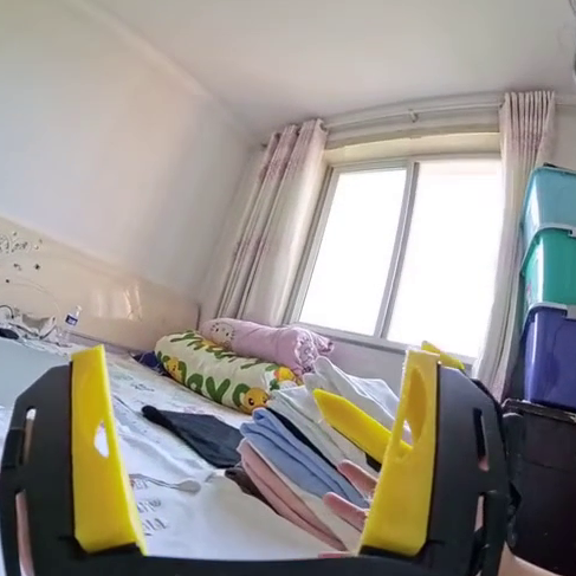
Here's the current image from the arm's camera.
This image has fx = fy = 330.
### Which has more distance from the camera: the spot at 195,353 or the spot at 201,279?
The spot at 201,279

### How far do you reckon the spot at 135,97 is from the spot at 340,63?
5.8 feet

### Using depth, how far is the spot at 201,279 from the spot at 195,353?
4.6 feet

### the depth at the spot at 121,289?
8.3 feet

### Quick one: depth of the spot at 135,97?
8.3 feet

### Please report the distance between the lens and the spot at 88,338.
7.3 feet

